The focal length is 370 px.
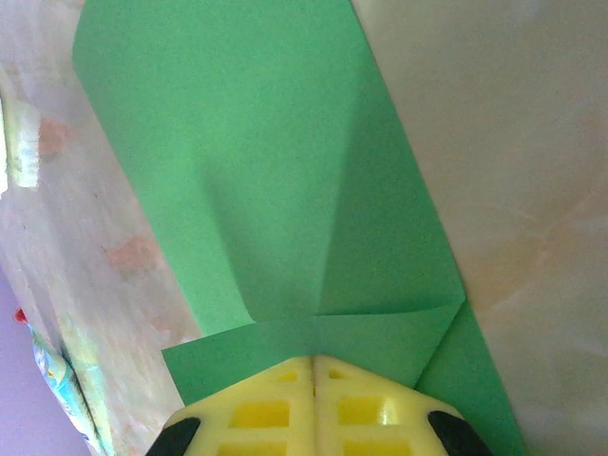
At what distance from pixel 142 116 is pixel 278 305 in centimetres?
7.1

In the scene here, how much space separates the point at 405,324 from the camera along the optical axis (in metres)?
0.070

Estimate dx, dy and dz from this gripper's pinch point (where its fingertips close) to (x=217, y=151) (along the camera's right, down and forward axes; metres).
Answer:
(-0.024, -0.056, 0.000)

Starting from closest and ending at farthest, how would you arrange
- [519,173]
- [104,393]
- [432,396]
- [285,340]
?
[519,173] < [432,396] < [285,340] < [104,393]

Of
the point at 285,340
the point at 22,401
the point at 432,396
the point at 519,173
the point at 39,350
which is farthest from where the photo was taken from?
the point at 22,401

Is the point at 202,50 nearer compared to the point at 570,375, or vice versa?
the point at 570,375

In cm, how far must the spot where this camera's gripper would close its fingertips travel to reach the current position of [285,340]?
1.1

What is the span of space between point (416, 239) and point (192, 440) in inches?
1.92

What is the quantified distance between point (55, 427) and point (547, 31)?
77.6 cm

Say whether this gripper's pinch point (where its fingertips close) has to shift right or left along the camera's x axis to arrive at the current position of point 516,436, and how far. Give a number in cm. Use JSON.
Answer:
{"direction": "right", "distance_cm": 3.4}

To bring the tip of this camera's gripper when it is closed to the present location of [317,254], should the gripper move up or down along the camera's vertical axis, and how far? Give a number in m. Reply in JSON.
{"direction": "up", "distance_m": 0.031}

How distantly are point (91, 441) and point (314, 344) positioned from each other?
0.463 meters

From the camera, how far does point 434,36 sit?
0.169ft

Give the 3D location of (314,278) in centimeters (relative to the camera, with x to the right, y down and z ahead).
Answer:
(0.2, 1.1, 8.4)

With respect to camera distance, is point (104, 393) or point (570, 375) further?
point (104, 393)

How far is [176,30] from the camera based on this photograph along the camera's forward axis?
8.8 centimetres

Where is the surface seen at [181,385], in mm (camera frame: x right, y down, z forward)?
(-42, 53, 124)

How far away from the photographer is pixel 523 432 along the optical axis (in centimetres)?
6.2

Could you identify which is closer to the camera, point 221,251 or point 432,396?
point 432,396

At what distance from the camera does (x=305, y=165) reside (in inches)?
2.95

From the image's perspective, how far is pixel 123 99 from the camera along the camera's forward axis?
0.117m

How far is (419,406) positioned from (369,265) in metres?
0.027

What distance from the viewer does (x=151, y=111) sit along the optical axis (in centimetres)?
10.8

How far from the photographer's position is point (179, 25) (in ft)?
0.285

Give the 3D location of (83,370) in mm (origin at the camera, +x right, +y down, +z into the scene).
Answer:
(-211, 134, 345)

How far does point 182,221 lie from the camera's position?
0.385ft

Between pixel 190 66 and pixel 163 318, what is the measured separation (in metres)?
0.108
